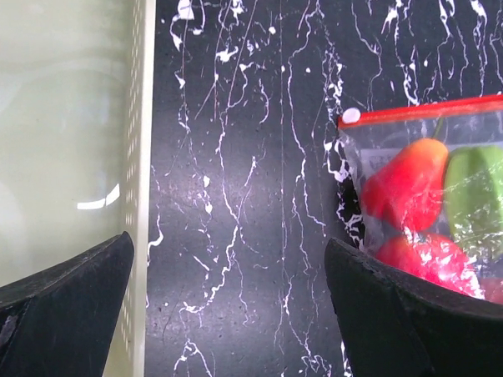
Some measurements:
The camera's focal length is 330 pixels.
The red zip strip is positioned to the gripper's right.
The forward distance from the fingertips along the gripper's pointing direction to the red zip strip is 14.3 cm.
